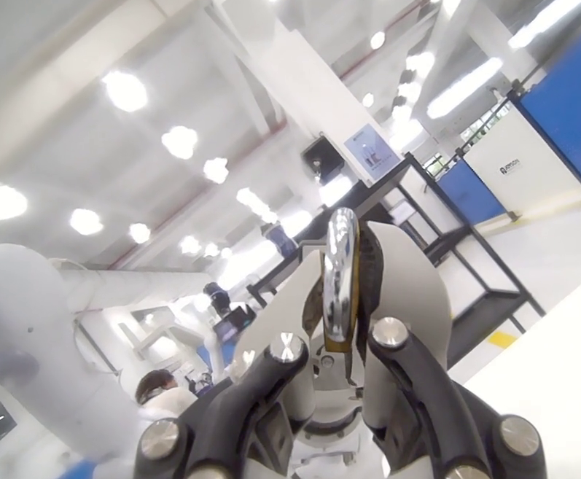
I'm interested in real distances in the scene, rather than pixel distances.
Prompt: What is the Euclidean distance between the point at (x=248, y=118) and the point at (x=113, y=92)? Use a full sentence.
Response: From the point at (x=248, y=118) to the point at (x=113, y=92) it is 1.85 m.

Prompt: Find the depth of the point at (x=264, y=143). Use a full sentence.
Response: Looking through the camera, the point at (x=264, y=143) is about 5.74 m away.

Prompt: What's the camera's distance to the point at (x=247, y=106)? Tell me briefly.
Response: The point at (x=247, y=106) sits 4.73 m from the camera.

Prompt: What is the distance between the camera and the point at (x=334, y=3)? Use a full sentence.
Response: Relative to the camera, the point at (x=334, y=3) sits at a depth of 3.97 m.

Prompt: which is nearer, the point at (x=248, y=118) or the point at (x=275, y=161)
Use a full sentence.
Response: Checking the point at (x=248, y=118) against the point at (x=275, y=161), the one with less depth is the point at (x=248, y=118).

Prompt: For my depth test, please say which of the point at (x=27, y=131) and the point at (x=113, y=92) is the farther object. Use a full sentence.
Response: Ranking the point at (x=27, y=131) and the point at (x=113, y=92) by depth, the farther comes out as the point at (x=113, y=92).

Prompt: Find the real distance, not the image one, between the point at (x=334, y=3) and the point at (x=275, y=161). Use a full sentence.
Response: Measured in 3D, the distance from the point at (x=334, y=3) to the point at (x=275, y=161) is 2.47 m.

